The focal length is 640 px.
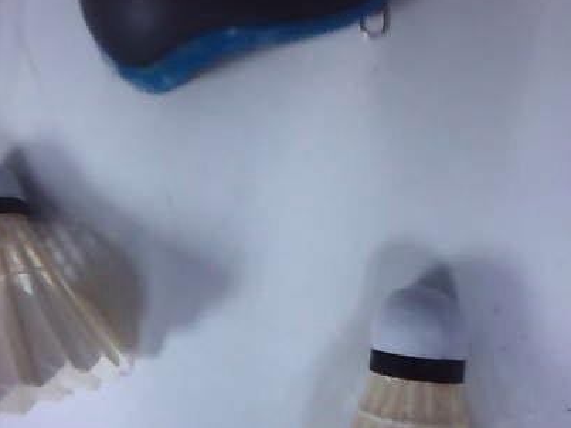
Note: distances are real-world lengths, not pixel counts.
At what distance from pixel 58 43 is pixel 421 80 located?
0.407ft

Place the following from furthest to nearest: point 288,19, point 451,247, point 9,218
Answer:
point 9,218
point 451,247
point 288,19

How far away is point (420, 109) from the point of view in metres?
0.19

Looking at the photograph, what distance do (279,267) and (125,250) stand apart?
0.186ft

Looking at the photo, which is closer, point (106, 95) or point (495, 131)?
point (495, 131)

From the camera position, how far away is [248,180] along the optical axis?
0.21m

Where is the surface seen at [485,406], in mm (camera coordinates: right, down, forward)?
(59, 57, 191)

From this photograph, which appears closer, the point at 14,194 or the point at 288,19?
the point at 288,19

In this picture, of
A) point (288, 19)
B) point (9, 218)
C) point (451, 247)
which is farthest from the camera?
point (9, 218)

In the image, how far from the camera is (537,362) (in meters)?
0.18

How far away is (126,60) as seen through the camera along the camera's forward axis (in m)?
0.19

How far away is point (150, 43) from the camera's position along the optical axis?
0.18m

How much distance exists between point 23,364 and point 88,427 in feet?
0.22

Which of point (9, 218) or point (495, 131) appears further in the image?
point (9, 218)

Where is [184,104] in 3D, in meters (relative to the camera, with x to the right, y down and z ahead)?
(-0.033, -0.036, 0.210)

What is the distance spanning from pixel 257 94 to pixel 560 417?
0.431ft

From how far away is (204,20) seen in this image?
17.0cm

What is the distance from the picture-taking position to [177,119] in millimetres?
212

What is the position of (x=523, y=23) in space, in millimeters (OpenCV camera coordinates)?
(65, -52, 175)

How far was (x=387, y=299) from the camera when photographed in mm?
183

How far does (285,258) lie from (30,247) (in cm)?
8.3

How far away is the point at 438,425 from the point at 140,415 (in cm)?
11.4

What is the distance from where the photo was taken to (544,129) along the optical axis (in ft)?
0.58
